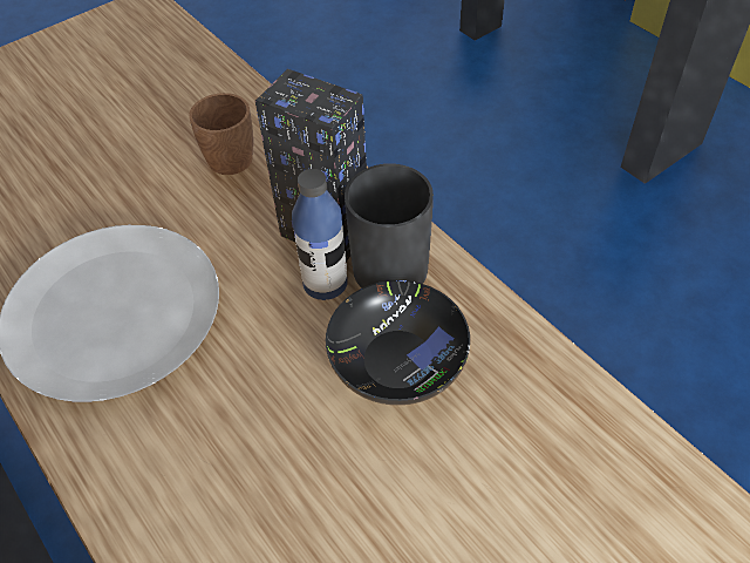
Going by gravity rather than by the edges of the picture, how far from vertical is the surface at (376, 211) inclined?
About 1 degree.
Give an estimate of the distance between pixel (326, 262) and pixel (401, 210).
About 12 cm.
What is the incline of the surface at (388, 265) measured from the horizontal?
About 89 degrees.
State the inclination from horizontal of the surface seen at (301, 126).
About 90 degrees.
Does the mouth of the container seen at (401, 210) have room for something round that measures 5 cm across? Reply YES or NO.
YES.
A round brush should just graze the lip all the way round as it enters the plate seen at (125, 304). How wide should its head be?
About 25 cm.
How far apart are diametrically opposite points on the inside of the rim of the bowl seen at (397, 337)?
About 15 cm.
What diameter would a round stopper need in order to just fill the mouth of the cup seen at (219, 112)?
About 7 cm.
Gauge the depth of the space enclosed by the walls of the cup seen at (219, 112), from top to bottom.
About 8 cm.
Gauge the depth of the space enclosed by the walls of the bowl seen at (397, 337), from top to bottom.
About 4 cm.
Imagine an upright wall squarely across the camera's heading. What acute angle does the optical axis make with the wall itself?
About 38 degrees.
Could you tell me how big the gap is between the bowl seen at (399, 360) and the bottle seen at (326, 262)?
About 4 cm.
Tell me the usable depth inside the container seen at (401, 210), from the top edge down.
About 13 cm.
